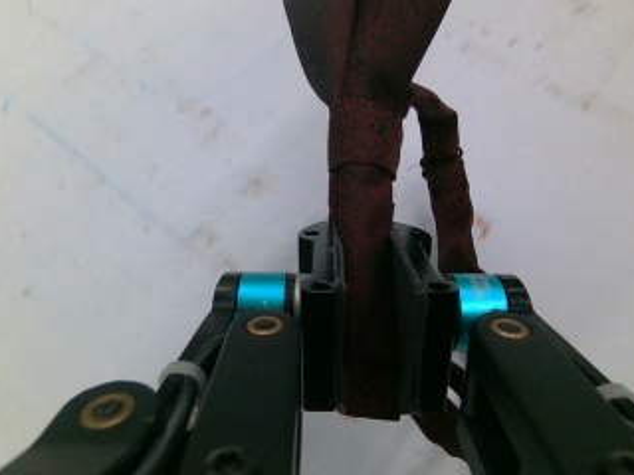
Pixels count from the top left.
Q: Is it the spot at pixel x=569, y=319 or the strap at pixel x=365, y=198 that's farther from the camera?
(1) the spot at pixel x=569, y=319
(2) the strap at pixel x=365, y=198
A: (1)
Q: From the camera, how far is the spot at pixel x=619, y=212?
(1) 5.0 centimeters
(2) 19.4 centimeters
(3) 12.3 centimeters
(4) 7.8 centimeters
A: (2)
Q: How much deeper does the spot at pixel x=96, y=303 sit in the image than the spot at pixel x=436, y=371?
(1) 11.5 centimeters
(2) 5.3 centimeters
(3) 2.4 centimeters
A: (1)
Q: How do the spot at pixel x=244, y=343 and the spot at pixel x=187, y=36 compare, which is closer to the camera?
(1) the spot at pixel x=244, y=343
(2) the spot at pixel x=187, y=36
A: (1)
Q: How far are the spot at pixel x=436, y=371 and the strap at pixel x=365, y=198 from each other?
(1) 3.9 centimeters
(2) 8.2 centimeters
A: (1)
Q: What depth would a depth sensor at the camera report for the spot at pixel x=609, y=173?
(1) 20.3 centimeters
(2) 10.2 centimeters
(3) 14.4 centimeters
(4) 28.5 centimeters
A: (1)
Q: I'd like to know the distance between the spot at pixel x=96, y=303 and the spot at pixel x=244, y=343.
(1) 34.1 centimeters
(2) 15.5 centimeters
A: (2)
